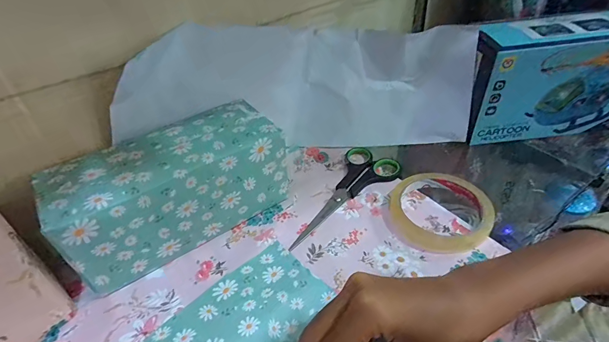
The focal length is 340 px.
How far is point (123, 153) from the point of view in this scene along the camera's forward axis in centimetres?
28.3

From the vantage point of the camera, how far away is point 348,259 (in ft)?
0.98

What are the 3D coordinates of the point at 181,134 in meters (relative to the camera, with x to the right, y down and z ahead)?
(-0.109, -0.032, 0.301)

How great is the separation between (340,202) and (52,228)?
0.24m

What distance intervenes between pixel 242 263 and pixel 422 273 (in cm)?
15.2

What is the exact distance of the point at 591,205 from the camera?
58.1 centimetres

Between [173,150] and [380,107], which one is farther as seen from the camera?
[380,107]

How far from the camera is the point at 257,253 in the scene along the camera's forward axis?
1.002 ft

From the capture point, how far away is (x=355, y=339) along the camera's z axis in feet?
0.65

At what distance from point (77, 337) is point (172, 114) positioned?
196 mm

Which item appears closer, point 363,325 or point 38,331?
point 363,325

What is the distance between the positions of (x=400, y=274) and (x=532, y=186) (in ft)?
1.64

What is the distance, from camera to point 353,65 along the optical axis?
39.9 cm

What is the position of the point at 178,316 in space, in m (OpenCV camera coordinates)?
(-0.094, 0.108, 0.254)

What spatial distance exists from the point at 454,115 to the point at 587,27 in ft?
0.50

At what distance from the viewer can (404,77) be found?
1.313 ft

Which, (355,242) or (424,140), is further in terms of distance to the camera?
(424,140)

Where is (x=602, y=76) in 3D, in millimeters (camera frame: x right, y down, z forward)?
(315, -100, 362)

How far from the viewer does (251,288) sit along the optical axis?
0.893ft

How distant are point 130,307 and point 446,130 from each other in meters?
0.37

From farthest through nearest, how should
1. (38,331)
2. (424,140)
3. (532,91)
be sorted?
(424,140) > (532,91) > (38,331)

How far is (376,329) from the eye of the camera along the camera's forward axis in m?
0.20

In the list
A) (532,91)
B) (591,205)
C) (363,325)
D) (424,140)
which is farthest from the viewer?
(591,205)
